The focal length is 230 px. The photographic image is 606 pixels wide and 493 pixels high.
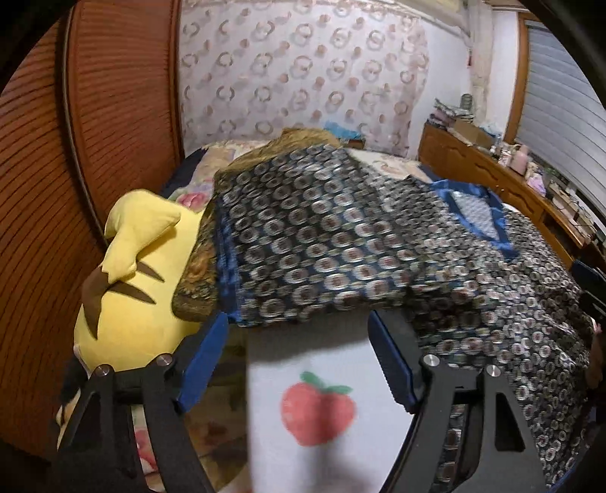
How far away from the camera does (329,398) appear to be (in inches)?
4.93

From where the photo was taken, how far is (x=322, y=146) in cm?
26.5

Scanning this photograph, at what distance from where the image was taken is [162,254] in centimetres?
35.3

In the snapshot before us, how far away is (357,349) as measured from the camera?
15.3 cm

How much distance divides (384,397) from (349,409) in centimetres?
2.6

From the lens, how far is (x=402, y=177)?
3.639 feet

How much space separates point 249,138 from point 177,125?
1028mm

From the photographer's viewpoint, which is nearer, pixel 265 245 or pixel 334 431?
pixel 334 431

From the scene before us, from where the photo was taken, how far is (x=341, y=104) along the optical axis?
171.6 centimetres

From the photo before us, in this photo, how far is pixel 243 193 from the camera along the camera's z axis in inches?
9.19

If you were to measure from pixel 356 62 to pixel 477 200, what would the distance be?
1849mm

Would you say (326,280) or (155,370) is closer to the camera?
(155,370)

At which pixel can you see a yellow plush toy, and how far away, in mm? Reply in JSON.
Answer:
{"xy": [139, 273], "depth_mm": 299}

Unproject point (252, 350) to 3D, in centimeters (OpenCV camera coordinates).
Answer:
(-2.9, 6.5, 14.7)

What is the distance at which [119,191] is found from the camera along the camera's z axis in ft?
1.878

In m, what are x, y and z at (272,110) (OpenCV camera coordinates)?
(-0.197, -1.219, 1.713)

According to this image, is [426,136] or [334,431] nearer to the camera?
[334,431]

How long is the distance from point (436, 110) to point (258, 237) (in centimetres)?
241.5
